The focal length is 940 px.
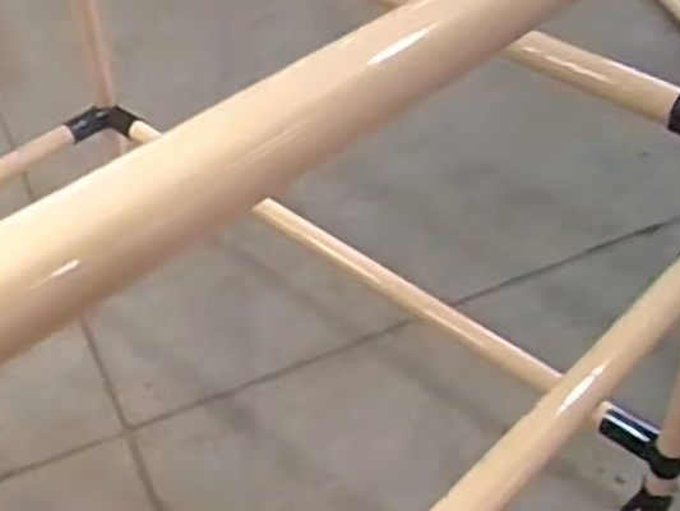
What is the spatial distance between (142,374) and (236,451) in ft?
0.629

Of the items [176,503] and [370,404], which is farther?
[370,404]

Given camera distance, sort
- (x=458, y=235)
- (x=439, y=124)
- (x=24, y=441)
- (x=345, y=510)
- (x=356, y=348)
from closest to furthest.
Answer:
1. (x=345, y=510)
2. (x=24, y=441)
3. (x=356, y=348)
4. (x=458, y=235)
5. (x=439, y=124)

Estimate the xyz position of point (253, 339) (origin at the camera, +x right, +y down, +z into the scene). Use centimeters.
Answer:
(-12.1, 11.7, 131.8)

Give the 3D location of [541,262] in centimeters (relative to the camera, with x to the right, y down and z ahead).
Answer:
(35.3, 1.2, 162.3)

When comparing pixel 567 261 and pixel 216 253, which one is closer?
pixel 216 253

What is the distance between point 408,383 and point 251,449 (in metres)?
0.240

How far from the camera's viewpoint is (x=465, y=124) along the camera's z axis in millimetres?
1873

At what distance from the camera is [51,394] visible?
1306 mm

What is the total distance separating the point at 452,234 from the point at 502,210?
0.639 ft

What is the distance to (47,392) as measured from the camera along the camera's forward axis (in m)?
1.312

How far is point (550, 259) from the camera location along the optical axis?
160.7 cm

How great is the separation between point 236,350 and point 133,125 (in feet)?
1.145

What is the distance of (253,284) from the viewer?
1329 mm

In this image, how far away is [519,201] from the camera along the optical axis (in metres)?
1.708

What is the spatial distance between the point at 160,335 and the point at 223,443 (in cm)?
20.2

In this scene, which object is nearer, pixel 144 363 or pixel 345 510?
pixel 345 510

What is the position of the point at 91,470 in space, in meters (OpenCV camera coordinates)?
(-0.311, 0.269, 1.186)

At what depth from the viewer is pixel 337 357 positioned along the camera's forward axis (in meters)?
1.387

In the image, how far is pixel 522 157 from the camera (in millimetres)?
1836

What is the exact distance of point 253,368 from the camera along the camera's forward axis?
1.306m

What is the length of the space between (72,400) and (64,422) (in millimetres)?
38

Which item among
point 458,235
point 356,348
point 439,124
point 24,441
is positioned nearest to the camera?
point 24,441
